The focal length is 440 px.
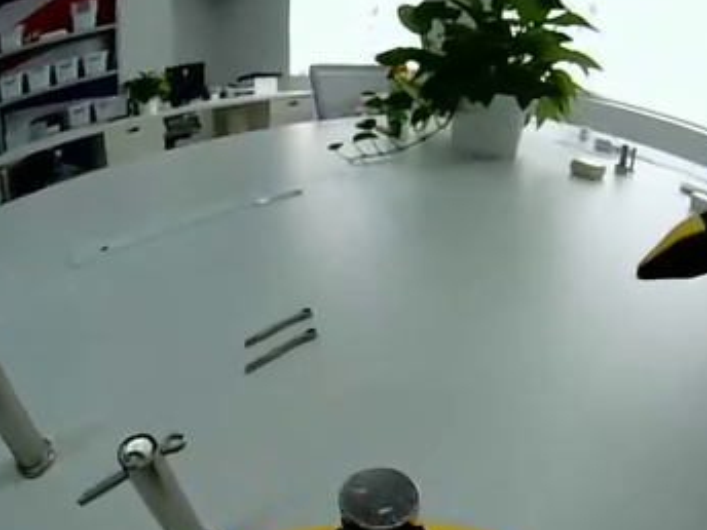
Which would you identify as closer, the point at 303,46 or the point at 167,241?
the point at 167,241

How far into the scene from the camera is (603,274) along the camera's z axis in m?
0.351

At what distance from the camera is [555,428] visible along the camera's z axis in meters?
0.189

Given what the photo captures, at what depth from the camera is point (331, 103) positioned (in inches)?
63.14

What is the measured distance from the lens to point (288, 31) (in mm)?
3868

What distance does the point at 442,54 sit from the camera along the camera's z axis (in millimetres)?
720

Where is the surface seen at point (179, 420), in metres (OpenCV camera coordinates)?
(-0.090, 0.076, 0.199)

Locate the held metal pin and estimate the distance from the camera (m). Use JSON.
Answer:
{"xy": [381, 528], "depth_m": 0.087}

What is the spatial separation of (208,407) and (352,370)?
3.19 inches

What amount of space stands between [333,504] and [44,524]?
13.7cm

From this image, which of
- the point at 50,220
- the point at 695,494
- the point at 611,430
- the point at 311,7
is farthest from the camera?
the point at 311,7

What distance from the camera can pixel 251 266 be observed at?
1.171 feet

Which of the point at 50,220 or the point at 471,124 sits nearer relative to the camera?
the point at 50,220

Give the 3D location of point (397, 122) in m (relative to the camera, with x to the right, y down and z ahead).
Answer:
(0.069, -0.234, 0.677)

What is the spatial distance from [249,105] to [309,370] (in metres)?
3.429

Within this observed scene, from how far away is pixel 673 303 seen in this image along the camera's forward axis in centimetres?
30.6

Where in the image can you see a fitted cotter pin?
[101, 483]

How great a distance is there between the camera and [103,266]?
0.374 meters

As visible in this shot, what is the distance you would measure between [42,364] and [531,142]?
3.687ft
